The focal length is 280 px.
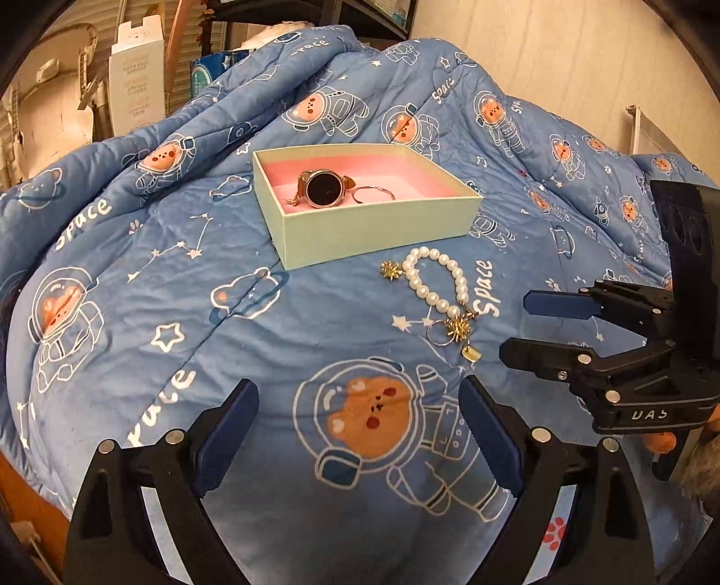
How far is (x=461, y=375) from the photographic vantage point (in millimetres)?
156

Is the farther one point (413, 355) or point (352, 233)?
point (352, 233)

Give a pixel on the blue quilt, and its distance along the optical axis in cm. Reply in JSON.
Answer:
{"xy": [279, 343], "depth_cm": 15.3}

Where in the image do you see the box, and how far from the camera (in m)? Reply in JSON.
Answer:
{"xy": [373, 234], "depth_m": 0.216}

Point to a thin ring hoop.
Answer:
[373, 195]

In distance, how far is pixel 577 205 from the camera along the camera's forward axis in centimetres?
42.1

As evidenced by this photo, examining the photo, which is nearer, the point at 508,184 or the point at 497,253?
the point at 497,253

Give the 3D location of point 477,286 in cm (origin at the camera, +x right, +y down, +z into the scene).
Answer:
(10.1, -1.4, 22.1)

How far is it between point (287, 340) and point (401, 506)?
0.11m

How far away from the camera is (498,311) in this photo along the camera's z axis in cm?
20.3

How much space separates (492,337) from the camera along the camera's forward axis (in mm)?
184

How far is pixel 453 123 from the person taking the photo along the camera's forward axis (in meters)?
0.37

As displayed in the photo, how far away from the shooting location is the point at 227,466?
7.3 cm

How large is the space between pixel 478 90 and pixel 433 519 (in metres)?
0.57

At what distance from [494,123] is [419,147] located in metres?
0.18

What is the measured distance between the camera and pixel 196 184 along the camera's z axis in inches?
10.36

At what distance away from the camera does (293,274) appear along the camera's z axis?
19.6cm

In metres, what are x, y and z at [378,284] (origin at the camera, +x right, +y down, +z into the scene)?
(0.014, -0.014, 0.204)

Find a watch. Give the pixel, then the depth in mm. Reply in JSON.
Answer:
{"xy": [326, 187], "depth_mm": 255}

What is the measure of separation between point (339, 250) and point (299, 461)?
153 millimetres

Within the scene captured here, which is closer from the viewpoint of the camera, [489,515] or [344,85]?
[489,515]
